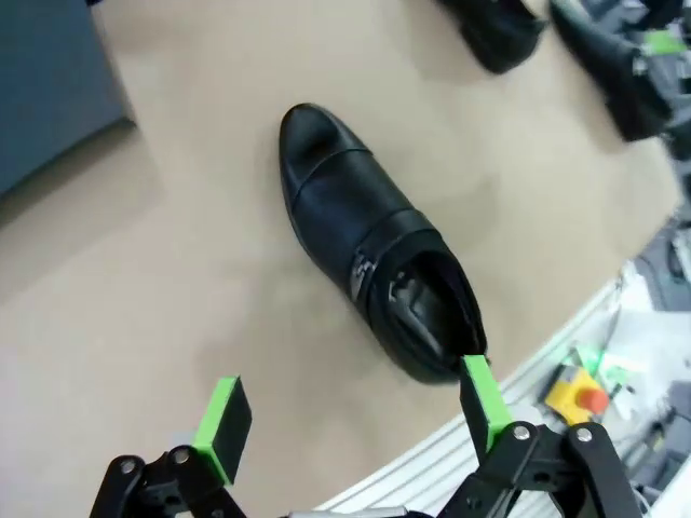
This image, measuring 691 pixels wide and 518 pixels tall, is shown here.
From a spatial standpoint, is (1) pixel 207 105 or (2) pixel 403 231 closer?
(2) pixel 403 231

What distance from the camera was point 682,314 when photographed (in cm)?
47.2

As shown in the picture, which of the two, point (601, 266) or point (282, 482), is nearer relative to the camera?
point (282, 482)

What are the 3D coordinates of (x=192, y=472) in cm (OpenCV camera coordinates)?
(-4.0, 5.4, 8.6)

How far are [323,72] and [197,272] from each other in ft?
0.77

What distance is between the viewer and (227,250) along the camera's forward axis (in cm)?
33.4

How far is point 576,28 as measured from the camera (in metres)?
0.44

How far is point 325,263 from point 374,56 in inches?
9.42

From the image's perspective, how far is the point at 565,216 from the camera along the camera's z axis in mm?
430

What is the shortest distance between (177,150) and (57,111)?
0.12 meters

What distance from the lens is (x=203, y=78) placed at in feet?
1.12

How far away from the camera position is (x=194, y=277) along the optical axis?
12.82 inches

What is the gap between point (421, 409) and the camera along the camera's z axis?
365 mm

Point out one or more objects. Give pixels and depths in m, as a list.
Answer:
- red button [597, 400]: 0.471 m

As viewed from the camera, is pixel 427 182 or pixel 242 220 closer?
pixel 242 220

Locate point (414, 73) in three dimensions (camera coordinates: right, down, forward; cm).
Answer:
(7.4, -21.3, 39.6)

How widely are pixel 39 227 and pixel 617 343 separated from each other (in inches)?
32.51

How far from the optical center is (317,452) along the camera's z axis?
0.34m
